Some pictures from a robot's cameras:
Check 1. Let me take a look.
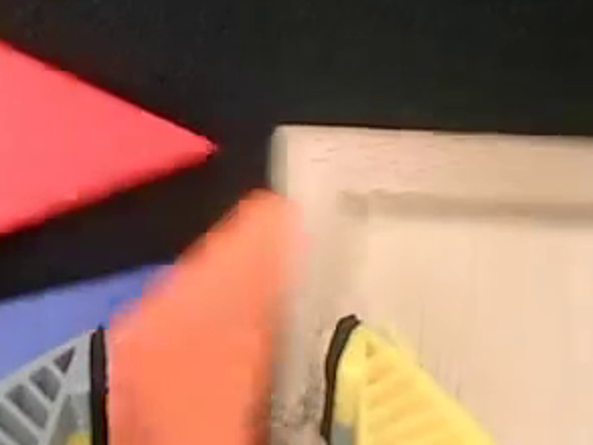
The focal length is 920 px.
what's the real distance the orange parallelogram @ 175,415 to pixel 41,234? Approx. 3.7 cm.
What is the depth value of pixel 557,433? Approx. 16.7 cm.
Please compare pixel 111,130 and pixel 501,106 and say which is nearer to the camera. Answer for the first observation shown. Pixel 111,130.
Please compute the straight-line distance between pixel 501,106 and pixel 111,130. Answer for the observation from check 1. Approx. 6.7 cm.
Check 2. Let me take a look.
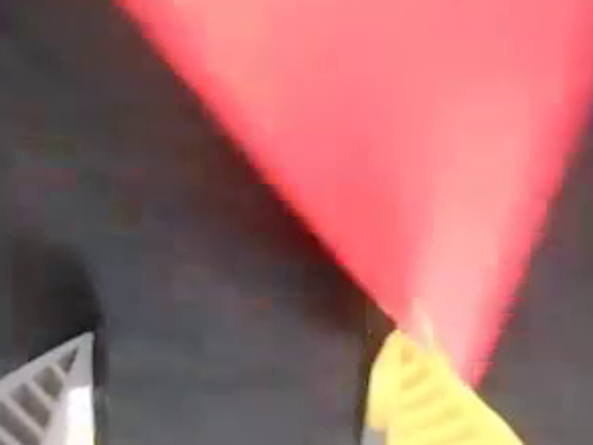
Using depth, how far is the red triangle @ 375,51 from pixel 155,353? Approx. 4.8 cm.
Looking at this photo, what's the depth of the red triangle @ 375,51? Approx. 10.8 cm.
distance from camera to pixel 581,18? Approx. 11.4 cm.
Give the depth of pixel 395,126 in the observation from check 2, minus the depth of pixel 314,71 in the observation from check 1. -4.1 cm.
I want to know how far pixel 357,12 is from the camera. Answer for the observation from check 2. Approx. 10.5 cm.
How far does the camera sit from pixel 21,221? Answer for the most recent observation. Approx. 10.5 cm.
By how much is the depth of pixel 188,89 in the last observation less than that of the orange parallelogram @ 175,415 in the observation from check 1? 4.2 cm.
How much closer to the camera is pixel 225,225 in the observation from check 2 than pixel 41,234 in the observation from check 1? 3.0 cm.
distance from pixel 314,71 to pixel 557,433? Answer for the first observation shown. Approx. 7.5 cm.
